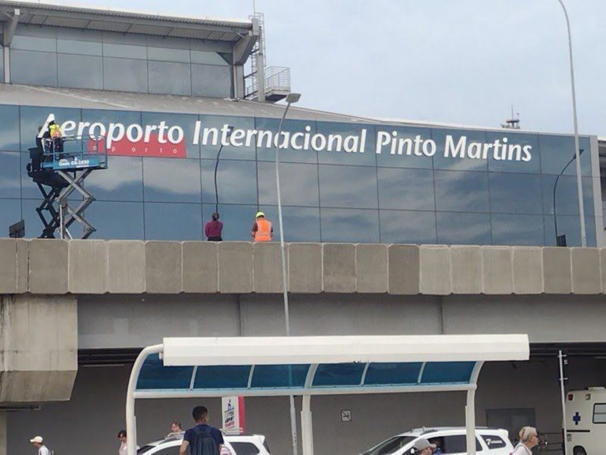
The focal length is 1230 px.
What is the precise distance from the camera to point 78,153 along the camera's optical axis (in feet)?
145

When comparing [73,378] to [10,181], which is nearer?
[73,378]

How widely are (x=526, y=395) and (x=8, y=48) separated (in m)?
28.9

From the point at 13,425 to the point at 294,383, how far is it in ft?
76.0

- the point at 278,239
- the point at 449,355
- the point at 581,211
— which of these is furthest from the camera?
the point at 278,239

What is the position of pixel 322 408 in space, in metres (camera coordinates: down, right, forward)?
(6.03, 0.65, 40.94)

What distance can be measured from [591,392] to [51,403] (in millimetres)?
17272

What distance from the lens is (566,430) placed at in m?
39.9

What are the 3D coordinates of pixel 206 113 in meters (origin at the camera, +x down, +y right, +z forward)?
(-4.81, -4.10, 52.03)

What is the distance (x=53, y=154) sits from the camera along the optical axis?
45.2 meters

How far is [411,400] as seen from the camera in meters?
43.0

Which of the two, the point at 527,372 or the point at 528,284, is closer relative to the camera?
the point at 528,284

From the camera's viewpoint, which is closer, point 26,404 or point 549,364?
point 26,404

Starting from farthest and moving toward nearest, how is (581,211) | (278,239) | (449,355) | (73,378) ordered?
(278,239)
(581,211)
(73,378)
(449,355)

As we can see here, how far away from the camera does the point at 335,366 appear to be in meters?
15.8

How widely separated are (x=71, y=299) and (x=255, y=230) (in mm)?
6896

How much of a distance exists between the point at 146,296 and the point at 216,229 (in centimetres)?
392

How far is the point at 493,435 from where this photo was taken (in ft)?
89.1

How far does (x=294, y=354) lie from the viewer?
14594 mm

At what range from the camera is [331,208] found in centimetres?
5375

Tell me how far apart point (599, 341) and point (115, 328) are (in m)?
13.9

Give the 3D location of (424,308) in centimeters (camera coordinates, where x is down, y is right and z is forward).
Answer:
(219, 331, 3338)

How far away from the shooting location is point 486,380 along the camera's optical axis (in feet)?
145
